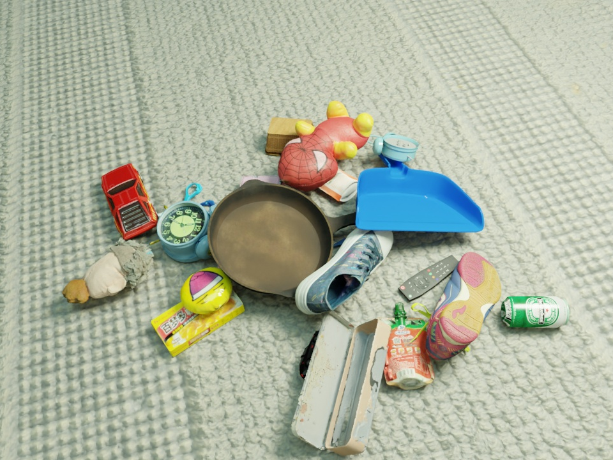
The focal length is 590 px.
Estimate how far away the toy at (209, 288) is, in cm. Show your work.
Edge pixels: (180, 291), (232, 290)
Physical size ≈ 9.1 cm
Apparent size = sqrt((232 - 180)^2 + (291 - 290)^2) = 52 px
Depth = focal length * physical size / apparent size = 590 * 9.1 / 52 = 103.2 cm
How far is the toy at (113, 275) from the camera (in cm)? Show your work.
Edge pixels: (77, 302), (146, 244)
Physical size ≈ 16.6 cm
Apparent size = sqrt((146 - 77)^2 + (302 - 244)^2) = 90 px
Depth = focal length * physical size / apparent size = 590 * 16.6 / 90 = 108.8 cm
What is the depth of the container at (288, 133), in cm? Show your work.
Edge pixels: (270, 122), (311, 122)
Physical size ≈ 8.9 cm
Apparent size = 311 - 270 = 41 px
Depth = focal length * physical size / apparent size = 590 * 8.9 / 41 = 128.1 cm
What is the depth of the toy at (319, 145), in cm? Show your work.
Edge pixels: (289, 186), (364, 112)
Physical size ≈ 20.9 cm
Apparent size = sqrt((364 - 289)^2 + (186 - 112)^2) = 105 px
Depth = focal length * physical size / apparent size = 590 * 20.9 / 105 = 117.4 cm
